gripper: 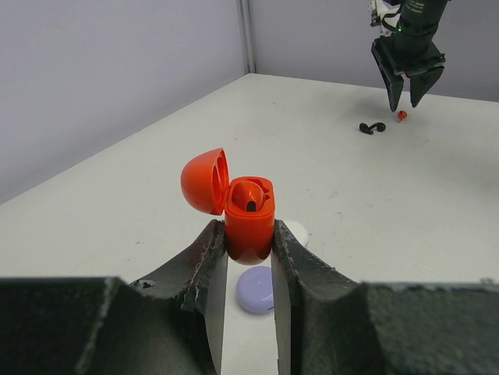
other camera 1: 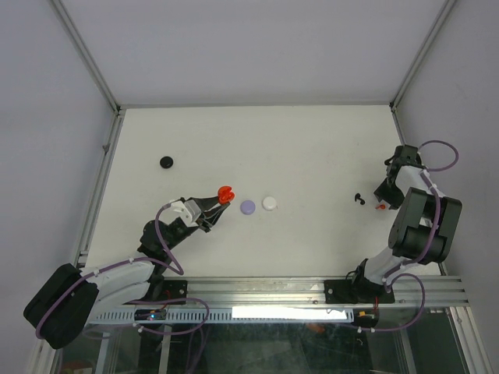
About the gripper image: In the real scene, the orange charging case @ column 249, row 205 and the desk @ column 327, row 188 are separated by 336 mm, point to point.
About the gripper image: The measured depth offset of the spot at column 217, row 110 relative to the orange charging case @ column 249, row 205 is 597 mm.
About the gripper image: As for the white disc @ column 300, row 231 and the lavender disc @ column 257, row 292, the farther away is the white disc.
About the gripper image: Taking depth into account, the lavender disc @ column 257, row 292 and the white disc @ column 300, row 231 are 93 mm apart.
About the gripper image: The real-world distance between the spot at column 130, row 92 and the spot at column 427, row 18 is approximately 570 mm.
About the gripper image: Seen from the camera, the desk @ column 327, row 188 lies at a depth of 438 mm.
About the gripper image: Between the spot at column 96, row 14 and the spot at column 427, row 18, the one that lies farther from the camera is the spot at column 96, row 14.
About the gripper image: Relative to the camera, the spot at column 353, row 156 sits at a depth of 493 mm.
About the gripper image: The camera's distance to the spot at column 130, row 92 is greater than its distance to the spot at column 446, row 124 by 133 mm.
